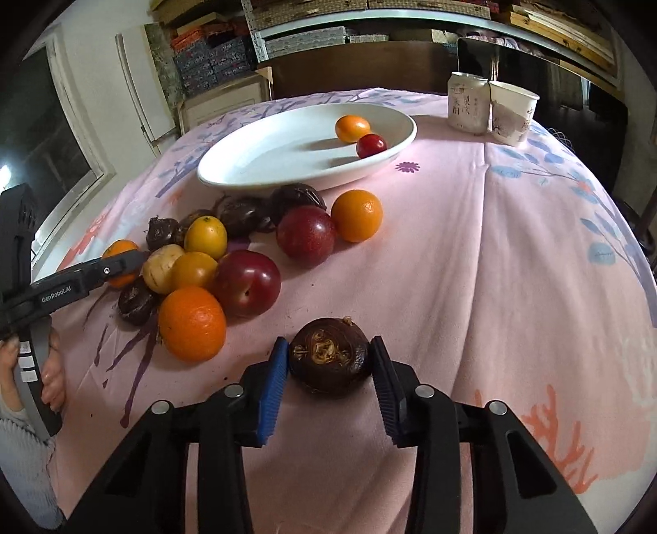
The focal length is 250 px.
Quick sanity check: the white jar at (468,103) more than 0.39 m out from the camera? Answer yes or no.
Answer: No.
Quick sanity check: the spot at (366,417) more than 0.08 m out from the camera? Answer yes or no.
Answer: Yes.
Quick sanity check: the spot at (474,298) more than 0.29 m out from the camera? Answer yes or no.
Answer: No.
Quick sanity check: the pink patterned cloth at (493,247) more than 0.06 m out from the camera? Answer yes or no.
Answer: Yes.
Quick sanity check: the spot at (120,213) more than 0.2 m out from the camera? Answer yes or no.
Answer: Yes.
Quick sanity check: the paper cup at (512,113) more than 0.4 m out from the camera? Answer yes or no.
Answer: No.
